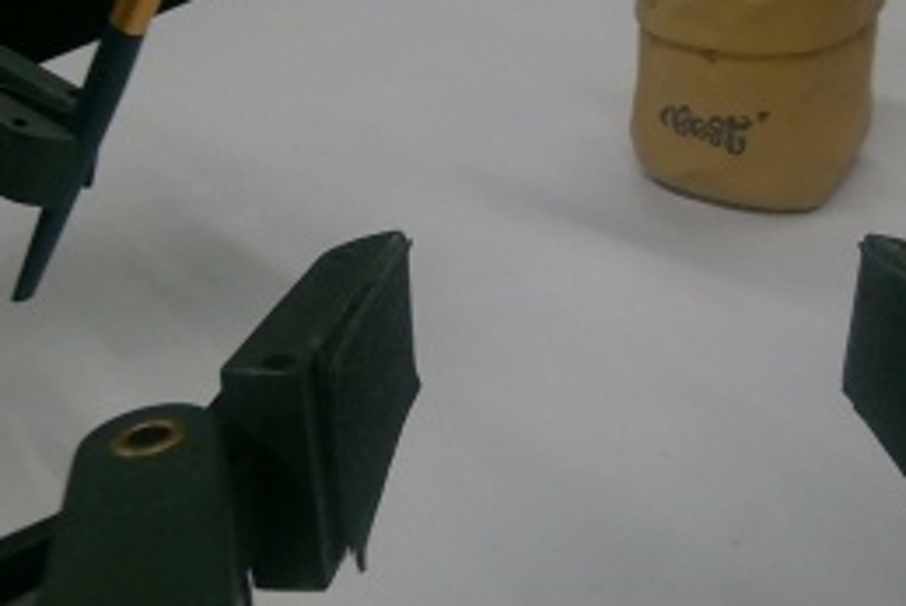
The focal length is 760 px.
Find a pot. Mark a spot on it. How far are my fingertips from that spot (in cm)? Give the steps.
Where the fingertips would meet: at (625, 303), depth ≈ 11.2 cm
Pot: at (757, 64), depth ≈ 22.5 cm
Ahead = object depth - fingertip depth = 22.5 - 11.2 = 11.3 cm
Right of the fingertips ≈ 4.8 cm
Down from the fingertips ≈ -6.4 cm
Straight-line distance = √(ahead² + right² + down²) = √(11.3² + 4.8² + (-6.4)²) = 13.8 cm
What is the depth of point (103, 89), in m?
0.171
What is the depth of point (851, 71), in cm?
23.4
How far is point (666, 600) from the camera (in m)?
0.162
